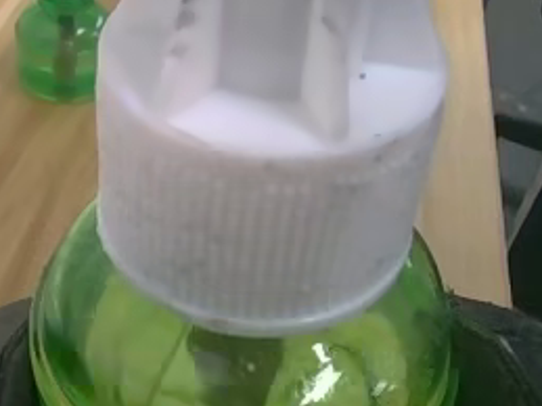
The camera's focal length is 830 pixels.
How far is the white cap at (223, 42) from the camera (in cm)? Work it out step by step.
Real size ≈ 2.4 cm
Opposite edges: (103, 42), (436, 42)
Apparent size = 436 − 103 = 333 px
Distance from the camera = focal length × real size ÷ apparent size = 830 × 2.4 ÷ 333 = 6.0 cm
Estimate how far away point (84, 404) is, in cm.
7.4
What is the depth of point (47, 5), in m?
0.331
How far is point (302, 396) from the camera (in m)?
0.069
